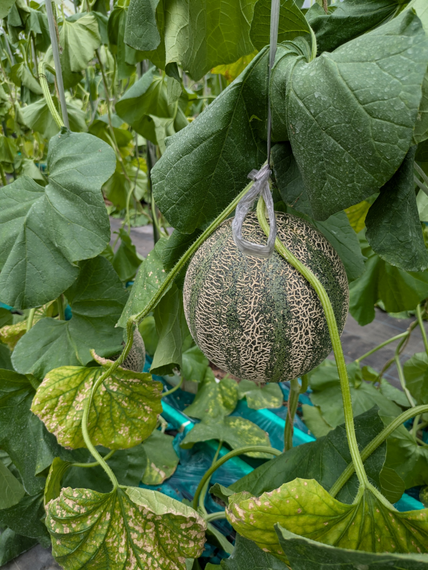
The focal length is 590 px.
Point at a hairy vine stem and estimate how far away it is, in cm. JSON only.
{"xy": [337, 354], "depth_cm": 39.2}
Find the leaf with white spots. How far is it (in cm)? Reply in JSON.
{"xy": [109, 407], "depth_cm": 60.1}
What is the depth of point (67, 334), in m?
0.709
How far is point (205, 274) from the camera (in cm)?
44.9
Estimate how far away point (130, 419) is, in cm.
60.9
